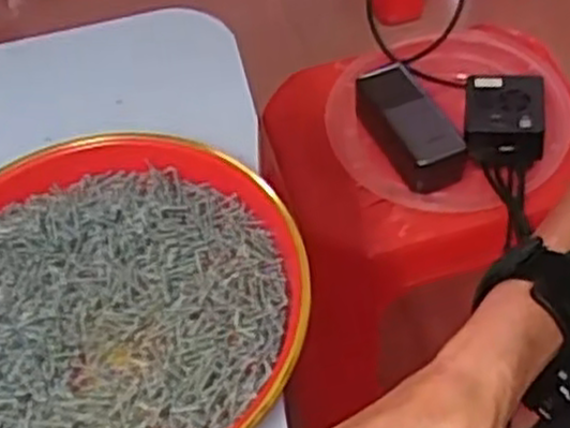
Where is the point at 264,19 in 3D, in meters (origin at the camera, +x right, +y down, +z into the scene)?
(-0.044, -0.419, 1.833)

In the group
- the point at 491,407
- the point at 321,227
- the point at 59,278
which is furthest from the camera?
the point at 321,227

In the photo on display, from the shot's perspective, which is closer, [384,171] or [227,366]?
[227,366]

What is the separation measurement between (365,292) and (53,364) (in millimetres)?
398

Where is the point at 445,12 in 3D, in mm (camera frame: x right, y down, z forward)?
(336, -422, 1747)

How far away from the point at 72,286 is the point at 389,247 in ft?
1.21

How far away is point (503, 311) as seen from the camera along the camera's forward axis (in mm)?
326

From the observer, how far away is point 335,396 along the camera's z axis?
0.81 meters

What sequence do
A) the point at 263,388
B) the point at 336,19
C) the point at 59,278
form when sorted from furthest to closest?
the point at 336,19 → the point at 59,278 → the point at 263,388

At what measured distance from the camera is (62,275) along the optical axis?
465mm

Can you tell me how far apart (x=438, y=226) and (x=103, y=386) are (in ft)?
1.35

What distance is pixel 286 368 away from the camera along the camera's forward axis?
1.348 ft

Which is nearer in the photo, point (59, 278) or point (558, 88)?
point (59, 278)

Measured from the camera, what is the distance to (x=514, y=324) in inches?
12.63

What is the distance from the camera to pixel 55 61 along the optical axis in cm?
59.1

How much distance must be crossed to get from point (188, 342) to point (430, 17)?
4.636 feet

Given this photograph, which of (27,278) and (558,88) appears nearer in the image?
(27,278)

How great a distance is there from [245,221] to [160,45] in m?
0.17

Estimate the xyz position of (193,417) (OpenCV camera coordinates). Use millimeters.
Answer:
(-45, 100, 410)

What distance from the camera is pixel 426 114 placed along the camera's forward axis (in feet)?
2.58

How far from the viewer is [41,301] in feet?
1.50

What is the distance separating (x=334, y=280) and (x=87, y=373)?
365mm

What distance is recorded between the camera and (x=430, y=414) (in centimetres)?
29.7
